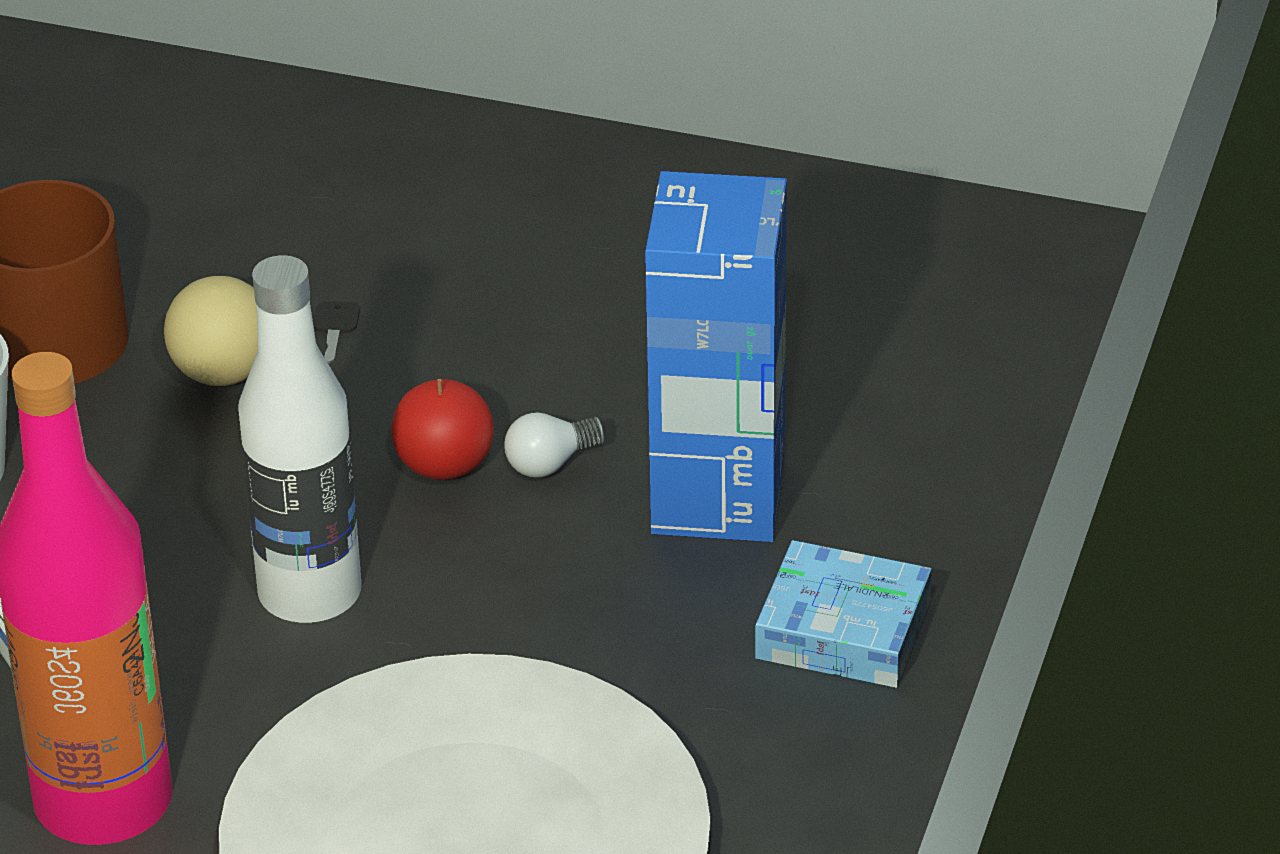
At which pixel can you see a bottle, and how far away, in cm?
(79, 628), 214.5 cm

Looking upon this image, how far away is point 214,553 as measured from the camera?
2.424 metres

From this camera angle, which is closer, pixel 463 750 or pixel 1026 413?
pixel 463 750

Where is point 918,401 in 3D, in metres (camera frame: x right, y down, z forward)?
(0.168, -0.015, 2.517)

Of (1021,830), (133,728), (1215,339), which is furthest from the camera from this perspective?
(133,728)

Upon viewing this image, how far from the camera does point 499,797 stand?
2.264 metres

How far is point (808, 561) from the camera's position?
7.774ft

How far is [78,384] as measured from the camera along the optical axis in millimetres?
2542

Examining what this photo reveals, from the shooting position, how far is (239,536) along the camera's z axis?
2.435 metres

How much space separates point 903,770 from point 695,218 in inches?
12.82

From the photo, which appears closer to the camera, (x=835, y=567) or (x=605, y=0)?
(x=835, y=567)

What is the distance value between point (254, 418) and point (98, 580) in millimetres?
192

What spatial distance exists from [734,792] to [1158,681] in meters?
0.393

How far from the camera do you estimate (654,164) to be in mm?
2701

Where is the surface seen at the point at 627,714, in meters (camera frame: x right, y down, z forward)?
(-0.007, 0.158, 2.294)

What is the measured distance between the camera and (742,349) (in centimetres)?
233.0

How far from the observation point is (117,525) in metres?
2.138

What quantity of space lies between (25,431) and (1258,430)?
0.637m
